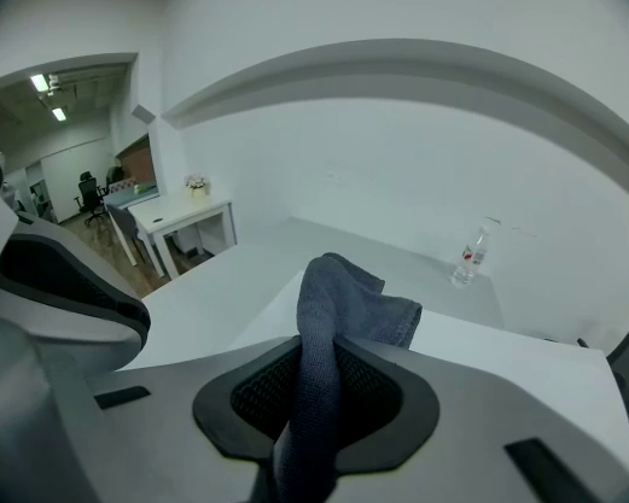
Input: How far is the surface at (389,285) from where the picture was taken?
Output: roughly 0.557 m
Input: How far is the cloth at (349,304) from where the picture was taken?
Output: roughly 0.122 m
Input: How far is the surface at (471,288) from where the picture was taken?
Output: roughly 0.539 m
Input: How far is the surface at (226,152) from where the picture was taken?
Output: roughly 1.081 m
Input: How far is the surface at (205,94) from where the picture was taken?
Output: roughly 0.837 m
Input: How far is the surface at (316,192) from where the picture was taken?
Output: roughly 0.849 m
